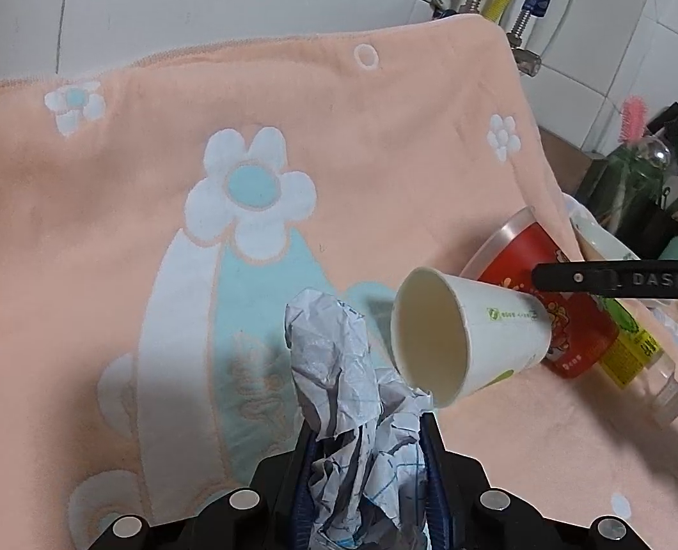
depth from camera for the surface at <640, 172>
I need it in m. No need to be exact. 0.50 meters.
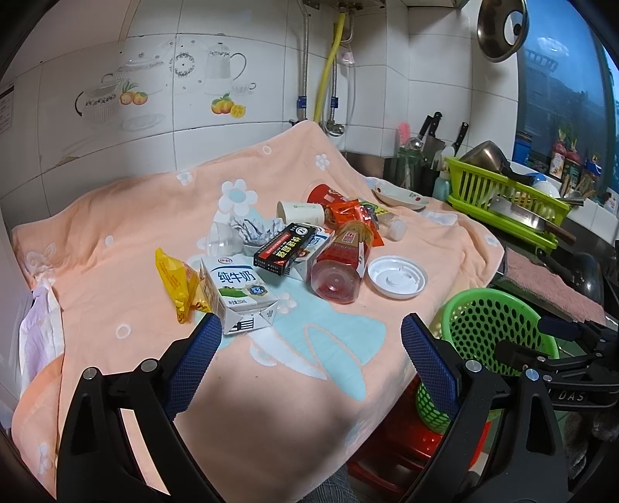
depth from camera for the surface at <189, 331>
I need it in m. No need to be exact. 0.25 meters.
